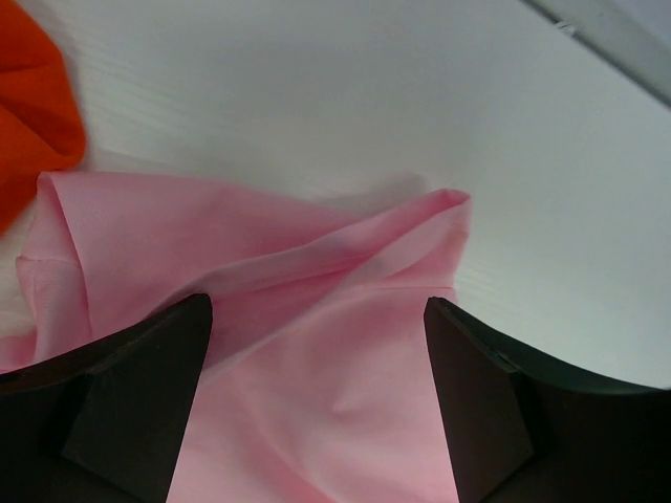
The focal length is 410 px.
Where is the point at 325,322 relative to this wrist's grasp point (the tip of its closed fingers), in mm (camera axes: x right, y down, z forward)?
(3, 12, 33)

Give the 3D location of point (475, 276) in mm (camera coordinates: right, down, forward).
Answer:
(74, 9, 209)

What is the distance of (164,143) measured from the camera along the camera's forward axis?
0.151m

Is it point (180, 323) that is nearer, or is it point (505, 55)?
point (180, 323)

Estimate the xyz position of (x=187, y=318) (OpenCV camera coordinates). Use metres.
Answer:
(-0.045, 0.019, 0.127)

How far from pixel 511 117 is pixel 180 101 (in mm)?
149

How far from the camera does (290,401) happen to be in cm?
18.8

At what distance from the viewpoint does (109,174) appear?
0.467ft

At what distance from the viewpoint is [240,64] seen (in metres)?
0.153

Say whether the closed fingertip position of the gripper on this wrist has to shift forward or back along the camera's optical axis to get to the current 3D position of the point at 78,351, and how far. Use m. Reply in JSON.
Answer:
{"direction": "back", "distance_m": 0.057}

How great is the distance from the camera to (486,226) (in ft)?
0.672

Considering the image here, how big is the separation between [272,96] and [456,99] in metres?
0.084

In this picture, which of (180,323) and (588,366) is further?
(588,366)

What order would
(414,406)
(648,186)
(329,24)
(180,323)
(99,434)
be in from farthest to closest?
(648,186) → (414,406) → (329,24) → (180,323) → (99,434)

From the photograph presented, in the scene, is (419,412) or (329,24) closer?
(329,24)

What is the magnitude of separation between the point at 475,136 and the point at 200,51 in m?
0.124

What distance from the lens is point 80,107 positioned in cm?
14.0

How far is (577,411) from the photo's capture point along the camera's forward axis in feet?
0.182

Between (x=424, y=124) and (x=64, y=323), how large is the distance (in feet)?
0.526

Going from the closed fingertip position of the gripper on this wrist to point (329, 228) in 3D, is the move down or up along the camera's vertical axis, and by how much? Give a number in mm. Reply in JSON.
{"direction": "up", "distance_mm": 29}

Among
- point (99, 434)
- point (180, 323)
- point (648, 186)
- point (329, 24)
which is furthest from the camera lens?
point (648, 186)

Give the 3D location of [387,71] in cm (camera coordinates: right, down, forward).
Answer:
(2.4, -7.8, 17.1)

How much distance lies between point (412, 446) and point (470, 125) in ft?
0.544

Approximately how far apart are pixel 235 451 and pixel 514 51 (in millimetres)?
226

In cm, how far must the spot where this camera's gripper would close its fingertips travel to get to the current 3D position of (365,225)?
4.2

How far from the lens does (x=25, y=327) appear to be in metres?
0.149

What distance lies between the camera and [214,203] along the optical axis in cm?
15.8
